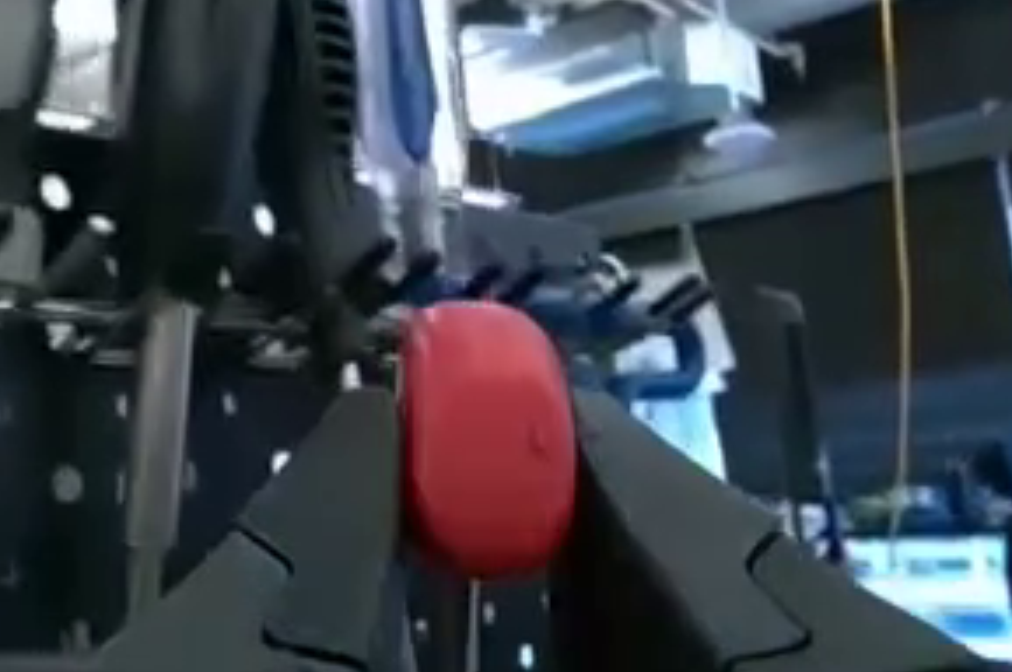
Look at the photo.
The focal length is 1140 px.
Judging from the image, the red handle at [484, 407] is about 2.3 centimeters long.
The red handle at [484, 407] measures 1.3 centimeters across.
